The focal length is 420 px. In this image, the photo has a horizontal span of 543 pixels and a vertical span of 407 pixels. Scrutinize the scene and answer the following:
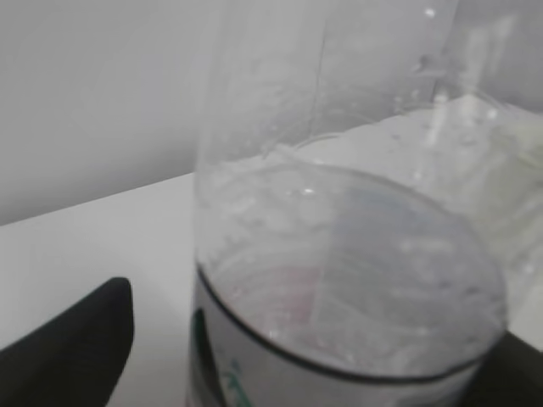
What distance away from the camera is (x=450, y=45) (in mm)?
730

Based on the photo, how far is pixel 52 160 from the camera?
31.4 centimetres

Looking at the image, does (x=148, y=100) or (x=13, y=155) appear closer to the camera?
(x=13, y=155)

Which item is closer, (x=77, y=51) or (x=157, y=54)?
(x=77, y=51)

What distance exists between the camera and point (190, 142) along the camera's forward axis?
1.314ft

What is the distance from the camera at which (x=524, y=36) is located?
651 millimetres

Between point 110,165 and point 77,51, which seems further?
point 110,165

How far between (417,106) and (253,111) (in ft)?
1.319

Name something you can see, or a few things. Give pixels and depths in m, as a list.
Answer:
- bottle (340,211): 0.341 m

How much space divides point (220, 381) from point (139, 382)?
13.4 centimetres

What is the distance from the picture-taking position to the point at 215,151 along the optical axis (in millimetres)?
421

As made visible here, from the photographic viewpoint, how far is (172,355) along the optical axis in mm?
202

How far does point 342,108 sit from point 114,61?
328mm

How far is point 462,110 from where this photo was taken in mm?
657

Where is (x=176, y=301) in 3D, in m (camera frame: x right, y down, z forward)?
(-0.054, 0.063, 0.235)

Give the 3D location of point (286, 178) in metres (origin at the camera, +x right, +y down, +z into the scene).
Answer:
(0.014, -0.010, 0.389)

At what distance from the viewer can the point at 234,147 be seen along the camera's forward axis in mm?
435

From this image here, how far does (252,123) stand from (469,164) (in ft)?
0.808
